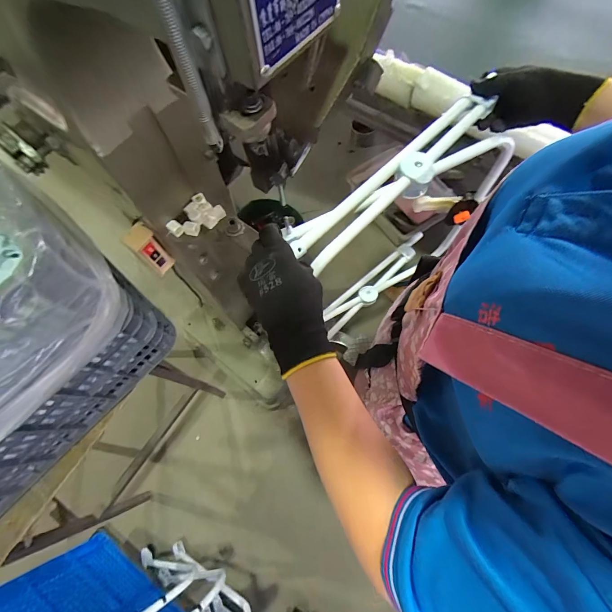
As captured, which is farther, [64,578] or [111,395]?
[64,578]

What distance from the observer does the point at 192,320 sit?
1.394 m

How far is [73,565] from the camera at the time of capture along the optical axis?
0.931 m

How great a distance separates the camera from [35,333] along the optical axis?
0.406m

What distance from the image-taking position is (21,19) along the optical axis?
296 mm

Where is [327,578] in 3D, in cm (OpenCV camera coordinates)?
(7.3, 92.8, 107.5)

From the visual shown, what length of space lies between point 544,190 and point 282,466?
1.280m

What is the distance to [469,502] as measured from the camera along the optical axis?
196 millimetres

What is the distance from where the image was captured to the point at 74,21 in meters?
0.283

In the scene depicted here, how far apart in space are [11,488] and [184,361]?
0.847m

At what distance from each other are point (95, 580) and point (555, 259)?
1339 mm

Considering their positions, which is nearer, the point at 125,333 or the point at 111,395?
the point at 125,333

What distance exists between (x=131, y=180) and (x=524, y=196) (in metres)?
0.510

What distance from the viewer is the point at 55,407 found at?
554 millimetres

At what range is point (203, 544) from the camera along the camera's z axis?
118.0 centimetres

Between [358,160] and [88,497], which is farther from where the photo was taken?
[358,160]

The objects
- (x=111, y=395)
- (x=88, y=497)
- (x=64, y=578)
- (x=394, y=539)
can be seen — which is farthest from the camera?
(x=88, y=497)

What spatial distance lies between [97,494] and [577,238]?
5.275 ft

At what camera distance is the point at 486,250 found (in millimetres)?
200

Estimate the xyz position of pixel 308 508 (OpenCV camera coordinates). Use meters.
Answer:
(0.009, 0.750, 1.165)

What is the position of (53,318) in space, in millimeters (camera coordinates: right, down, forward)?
(-332, 17, 413)

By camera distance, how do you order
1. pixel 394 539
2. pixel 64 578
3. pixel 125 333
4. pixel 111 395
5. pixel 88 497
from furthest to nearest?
pixel 88 497
pixel 64 578
pixel 111 395
pixel 125 333
pixel 394 539

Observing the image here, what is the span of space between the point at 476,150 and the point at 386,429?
418 mm
